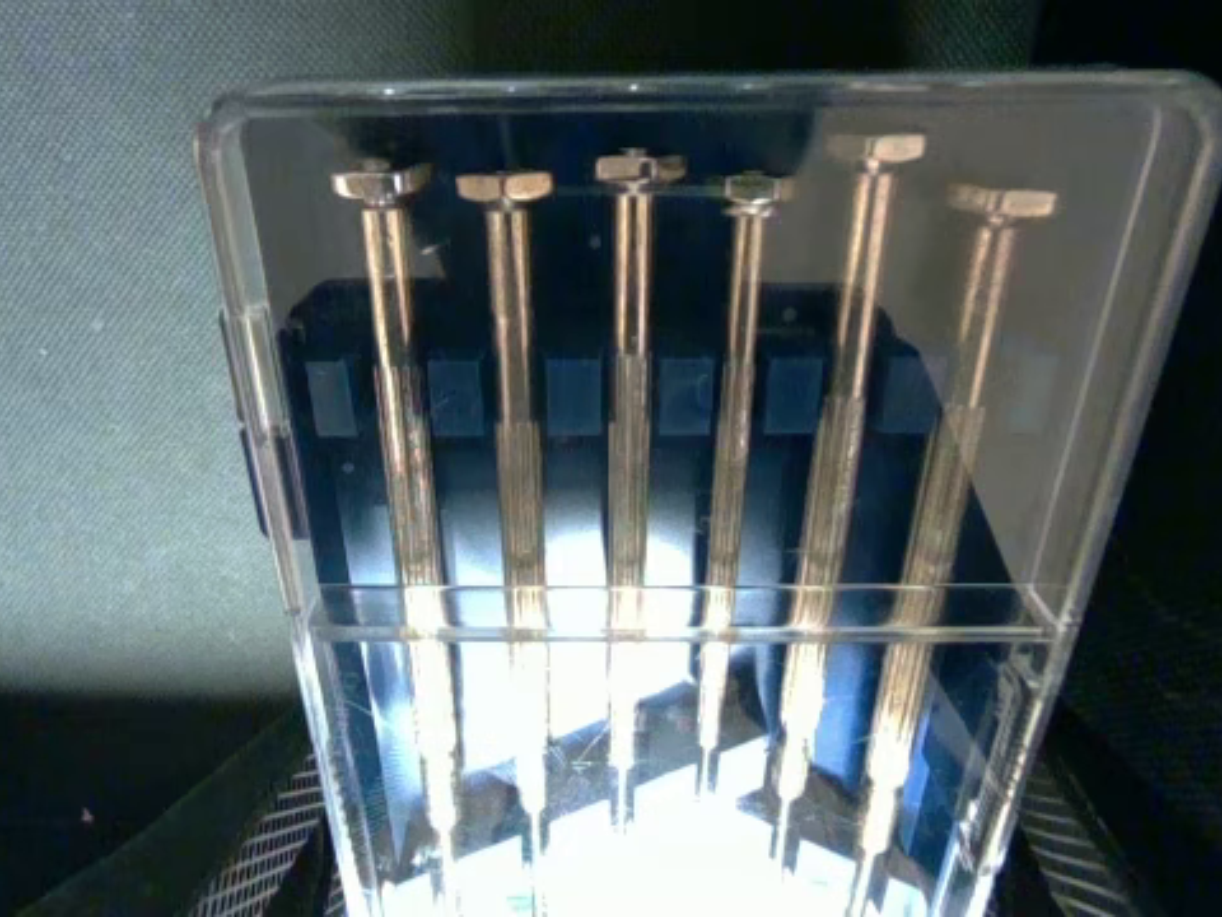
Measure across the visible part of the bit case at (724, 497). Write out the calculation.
True size ~ 7.2 cm
Endpoints: (257, 503), (1118, 492)
Size in the image = sqrt((1118 - 257)**2 + (503 - 492)**2) = 861 px
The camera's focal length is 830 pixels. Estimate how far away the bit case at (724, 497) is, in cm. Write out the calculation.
Distance from the camera = focal length * true size / size in the image = 830 * 7.2 / 861 = 6.9 cm
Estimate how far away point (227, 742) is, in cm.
15.9
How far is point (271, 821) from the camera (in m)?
0.071
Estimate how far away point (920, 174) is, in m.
0.060
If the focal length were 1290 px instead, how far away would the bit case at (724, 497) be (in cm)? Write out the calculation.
Distance from the camera = focal length * true size / size in the image = 1290 * 7.2 / 861 = 10.8 cm
